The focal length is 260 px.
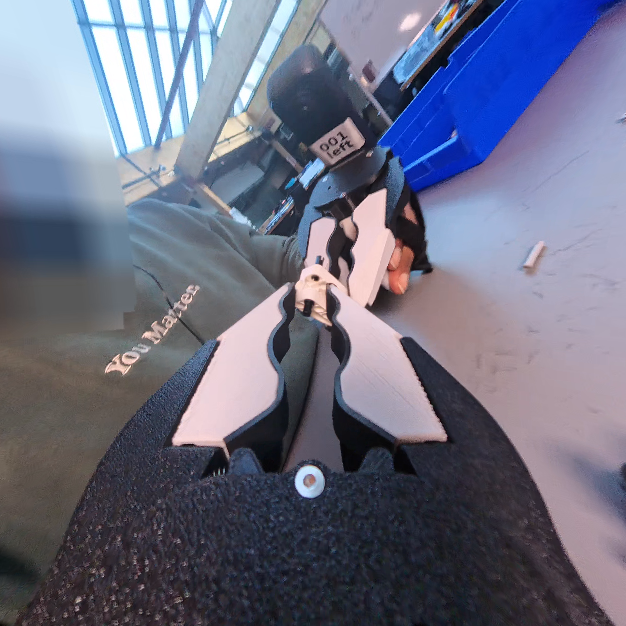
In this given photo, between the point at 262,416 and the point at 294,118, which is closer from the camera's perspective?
the point at 262,416

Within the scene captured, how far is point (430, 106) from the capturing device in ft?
1.669

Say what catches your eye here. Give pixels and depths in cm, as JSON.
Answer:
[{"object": "blue bin", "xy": [491, 101], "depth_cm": 32.8}]

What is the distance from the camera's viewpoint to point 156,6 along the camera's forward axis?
165.03 inches

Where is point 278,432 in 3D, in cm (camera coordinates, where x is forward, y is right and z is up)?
(7.3, -1.0, -3.3)

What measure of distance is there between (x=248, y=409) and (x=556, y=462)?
0.134 m

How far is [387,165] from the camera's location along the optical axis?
0.659 ft

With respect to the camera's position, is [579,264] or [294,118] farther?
[294,118]

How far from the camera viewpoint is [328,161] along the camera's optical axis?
236mm

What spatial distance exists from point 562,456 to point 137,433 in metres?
0.161

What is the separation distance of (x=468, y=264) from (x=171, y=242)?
13.60 inches

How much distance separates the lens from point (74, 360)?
0.215 metres

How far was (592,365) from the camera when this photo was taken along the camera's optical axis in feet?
0.409

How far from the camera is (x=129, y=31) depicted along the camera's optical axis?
13.523 ft

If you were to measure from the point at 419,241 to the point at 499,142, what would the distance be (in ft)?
0.854

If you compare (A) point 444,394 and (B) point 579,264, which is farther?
(B) point 579,264

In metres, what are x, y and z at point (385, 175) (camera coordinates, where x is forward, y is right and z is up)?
(0.197, 0.054, 0.104)

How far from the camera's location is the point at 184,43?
13.693ft
